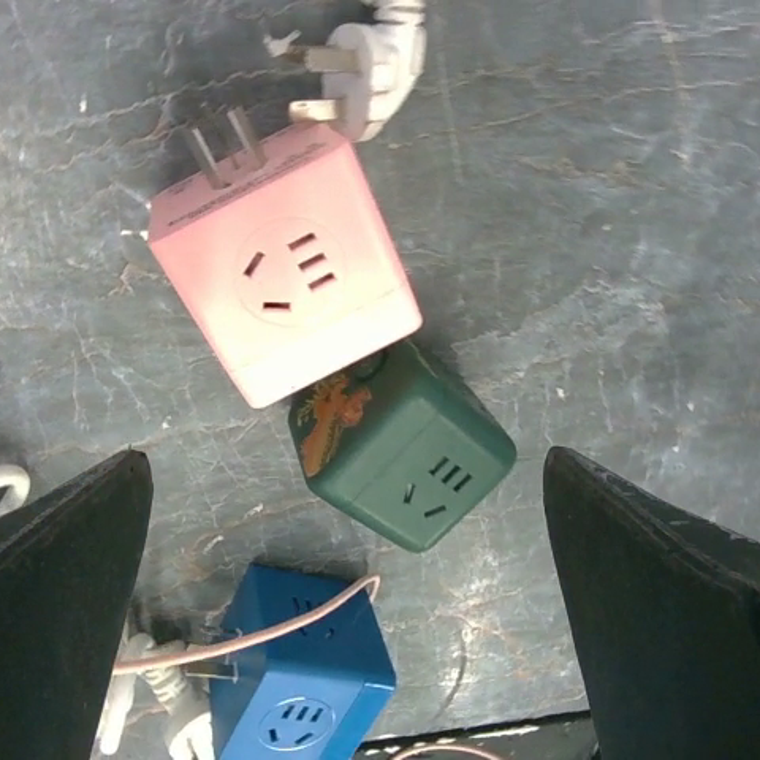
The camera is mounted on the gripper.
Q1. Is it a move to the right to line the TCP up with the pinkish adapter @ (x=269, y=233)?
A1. No

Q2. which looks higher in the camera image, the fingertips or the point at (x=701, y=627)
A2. The fingertips

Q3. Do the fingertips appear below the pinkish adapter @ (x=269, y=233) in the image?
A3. Yes

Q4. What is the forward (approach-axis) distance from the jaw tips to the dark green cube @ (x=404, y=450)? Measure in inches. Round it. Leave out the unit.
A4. 2

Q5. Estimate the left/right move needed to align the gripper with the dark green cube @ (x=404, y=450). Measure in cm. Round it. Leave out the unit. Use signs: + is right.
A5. 2

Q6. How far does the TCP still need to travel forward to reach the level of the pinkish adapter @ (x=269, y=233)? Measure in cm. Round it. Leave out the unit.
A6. 6

